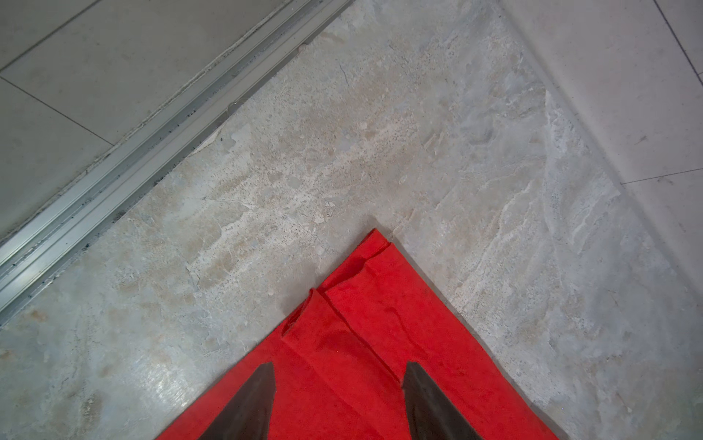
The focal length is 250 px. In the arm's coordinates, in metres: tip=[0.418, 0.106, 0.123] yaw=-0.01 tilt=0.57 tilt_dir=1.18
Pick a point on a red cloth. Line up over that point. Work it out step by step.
Red cloth: pixel (372, 321)
Spot straight below the gripper: (308, 308)
Gap right in the picture ≈ 0.056 m
Gap up in the picture ≈ -0.014 m
Picture right, in the arm's axes = (cos(yaw), sin(yaw)) = (cos(-0.01), sin(-0.01)) = (1.000, -0.010)
Picture up, in the arm's axes = (-sin(yaw), cos(yaw)) = (0.010, 1.000)
Move = gap right * picture right + gap up * picture up = 0.056 * (1.000, -0.010) + (-0.014) * (0.010, 1.000) = (0.056, -0.015) m
Goal = tip + move = (0.418, 0.106) + (0.056, -0.015) = (0.474, 0.091) m
Length of the move = sqrt(0.056^2 + (-0.015)^2) = 0.058 m
Lined up to begin with (within 0.02 m)? 0.058 >= 0.02, so no
